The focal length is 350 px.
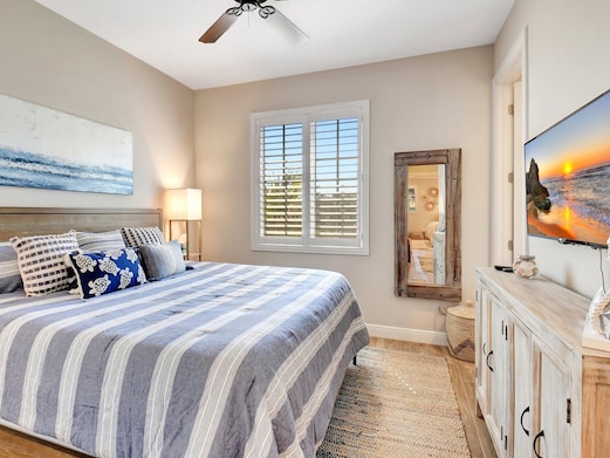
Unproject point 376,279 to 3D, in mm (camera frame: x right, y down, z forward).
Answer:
(735, 527, 3677)

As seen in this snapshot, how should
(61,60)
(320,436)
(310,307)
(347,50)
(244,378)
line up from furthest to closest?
(347,50)
(61,60)
(310,307)
(320,436)
(244,378)

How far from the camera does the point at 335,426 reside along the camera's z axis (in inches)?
82.0

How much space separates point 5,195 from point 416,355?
3.48 meters

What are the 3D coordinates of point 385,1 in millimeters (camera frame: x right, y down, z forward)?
(588, -1672, 2606)

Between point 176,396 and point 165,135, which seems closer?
point 176,396

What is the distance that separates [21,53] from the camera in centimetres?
234

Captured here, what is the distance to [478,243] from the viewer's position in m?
3.39

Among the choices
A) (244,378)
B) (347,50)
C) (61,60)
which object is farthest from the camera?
(347,50)

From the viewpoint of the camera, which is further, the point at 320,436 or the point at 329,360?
the point at 329,360

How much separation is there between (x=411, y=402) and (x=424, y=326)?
4.09ft

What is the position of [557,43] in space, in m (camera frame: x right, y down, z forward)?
(1.33, -0.98, 1.93)

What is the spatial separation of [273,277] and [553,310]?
1.77 m

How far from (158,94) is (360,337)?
321 centimetres

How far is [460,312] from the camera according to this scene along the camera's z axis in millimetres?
3220

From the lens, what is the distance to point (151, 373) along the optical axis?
1235 mm

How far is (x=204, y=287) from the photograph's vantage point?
2284mm

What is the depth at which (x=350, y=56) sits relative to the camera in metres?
3.48

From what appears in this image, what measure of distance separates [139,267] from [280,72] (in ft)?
8.61

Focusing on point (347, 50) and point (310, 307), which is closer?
point (310, 307)

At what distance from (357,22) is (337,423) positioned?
2.96m

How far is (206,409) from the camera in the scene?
45.5 inches

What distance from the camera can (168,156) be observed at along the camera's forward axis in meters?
3.83
